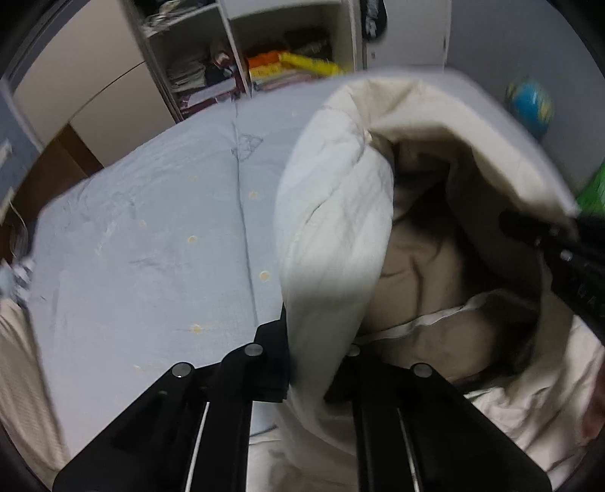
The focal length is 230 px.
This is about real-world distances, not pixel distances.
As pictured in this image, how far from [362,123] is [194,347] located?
251 millimetres

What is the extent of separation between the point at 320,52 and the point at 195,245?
4.253ft

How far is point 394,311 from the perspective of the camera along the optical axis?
0.169 m

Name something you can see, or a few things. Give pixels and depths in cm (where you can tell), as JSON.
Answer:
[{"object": "cream hooded jacket", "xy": [333, 212], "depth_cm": 9.7}, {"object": "pale blue bed", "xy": [151, 246], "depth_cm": 27.4}, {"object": "cream blanket", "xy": [19, 379]}]

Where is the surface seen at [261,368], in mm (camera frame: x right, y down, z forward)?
(-15, 43, 75)

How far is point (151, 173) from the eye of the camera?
35.2 cm

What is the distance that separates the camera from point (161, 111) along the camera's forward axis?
77.4 centimetres

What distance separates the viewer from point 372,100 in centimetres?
15.5

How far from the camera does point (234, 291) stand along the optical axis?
0.231 metres

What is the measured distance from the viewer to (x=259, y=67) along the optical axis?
91.3 cm

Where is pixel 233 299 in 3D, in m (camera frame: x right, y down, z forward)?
(-0.071, 0.051, 0.227)

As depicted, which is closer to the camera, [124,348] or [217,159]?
[124,348]

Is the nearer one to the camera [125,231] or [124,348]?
[124,348]

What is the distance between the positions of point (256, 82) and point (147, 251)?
1013 millimetres

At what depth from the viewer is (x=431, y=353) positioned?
145 mm

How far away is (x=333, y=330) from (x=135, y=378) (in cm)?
27.2

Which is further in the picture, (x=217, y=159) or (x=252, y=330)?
(x=217, y=159)

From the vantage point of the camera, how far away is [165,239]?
10.85 inches
